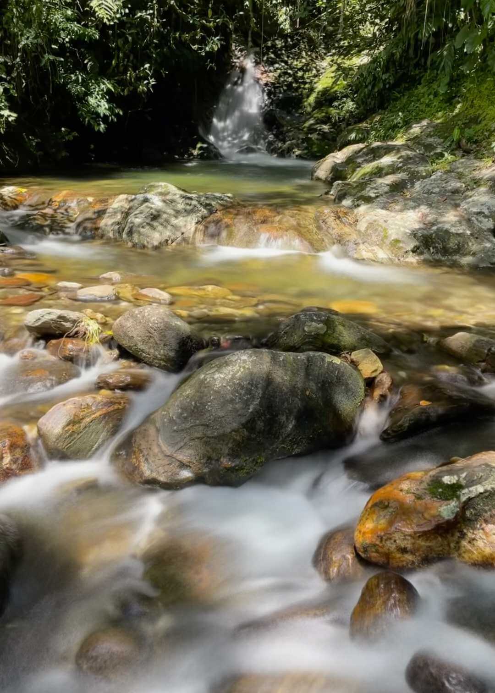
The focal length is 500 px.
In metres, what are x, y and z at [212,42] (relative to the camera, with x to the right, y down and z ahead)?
(-0.88, -7.69, 12.79)

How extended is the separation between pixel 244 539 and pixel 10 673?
119cm

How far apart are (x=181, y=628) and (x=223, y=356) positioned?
1790 mm

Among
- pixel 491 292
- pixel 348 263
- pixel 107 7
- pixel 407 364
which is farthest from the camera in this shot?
pixel 107 7

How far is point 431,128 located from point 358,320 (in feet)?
21.7

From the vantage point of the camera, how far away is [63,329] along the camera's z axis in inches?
157

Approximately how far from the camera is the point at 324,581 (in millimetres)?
2373

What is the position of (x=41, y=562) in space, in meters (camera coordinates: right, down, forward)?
(-1.03, 1.07, 2.51)

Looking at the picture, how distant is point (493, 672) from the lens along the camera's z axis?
6.03 ft

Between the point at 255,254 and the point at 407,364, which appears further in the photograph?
the point at 255,254

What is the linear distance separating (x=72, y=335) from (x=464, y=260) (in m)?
4.88

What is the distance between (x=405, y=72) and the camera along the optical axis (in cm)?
1131

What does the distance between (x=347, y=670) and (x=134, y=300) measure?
12.0ft

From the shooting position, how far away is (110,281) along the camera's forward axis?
5445 millimetres

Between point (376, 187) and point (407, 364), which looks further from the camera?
point (376, 187)

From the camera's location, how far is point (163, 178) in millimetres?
10617

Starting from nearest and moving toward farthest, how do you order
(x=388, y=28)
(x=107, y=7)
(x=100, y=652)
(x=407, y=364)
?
(x=100, y=652)
(x=407, y=364)
(x=107, y=7)
(x=388, y=28)

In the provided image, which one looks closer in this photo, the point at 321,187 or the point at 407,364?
the point at 407,364

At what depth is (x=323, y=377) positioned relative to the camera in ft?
10.8

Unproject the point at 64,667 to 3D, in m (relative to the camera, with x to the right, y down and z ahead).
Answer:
(-0.75, 1.32, 2.08)

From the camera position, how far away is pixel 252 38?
1619cm

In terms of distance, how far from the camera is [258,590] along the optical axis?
2410 mm

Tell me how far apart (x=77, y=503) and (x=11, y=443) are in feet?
1.84
